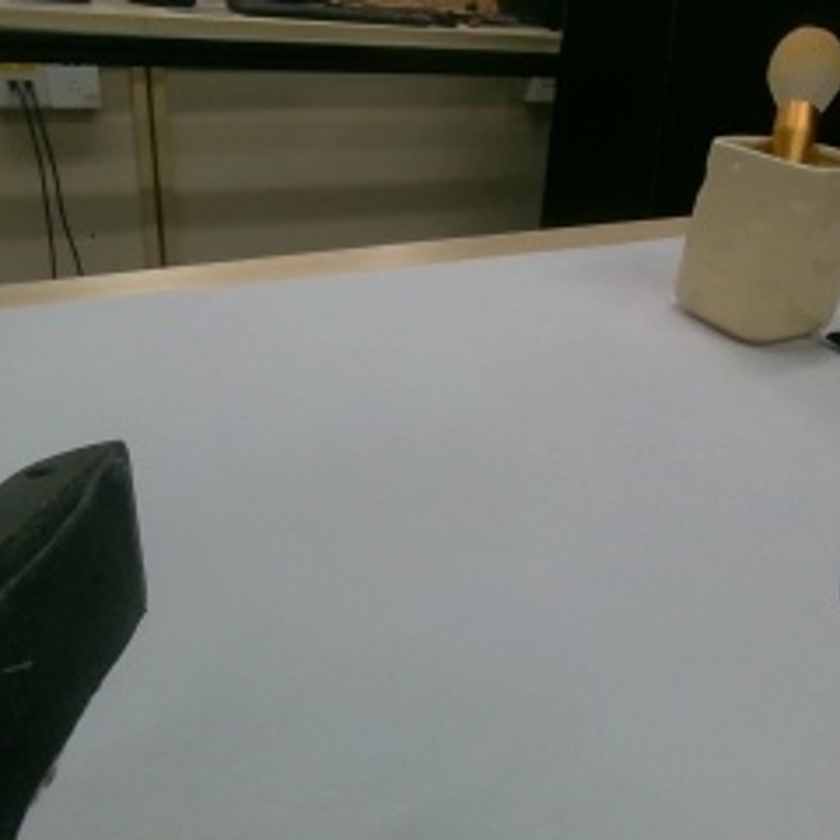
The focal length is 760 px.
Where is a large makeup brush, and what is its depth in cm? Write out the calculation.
Position in the image: (810, 64)
Edge pixels: (767, 81), (827, 101)
Apparent size = √((827 − 767)² + (101 − 81)²) = 63 px
True size ≈ 3.7 cm
Distance = focal length × true size / apparent size = 760 × 3.7 / 63 = 44.6 cm
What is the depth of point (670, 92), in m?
1.374
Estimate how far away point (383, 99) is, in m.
1.664
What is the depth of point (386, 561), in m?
0.273
